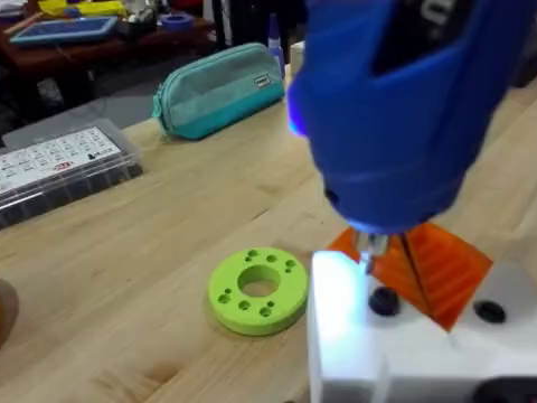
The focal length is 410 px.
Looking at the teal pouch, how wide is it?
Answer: My estimate is 10.6 cm.
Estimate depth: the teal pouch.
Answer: About 62.5 cm.
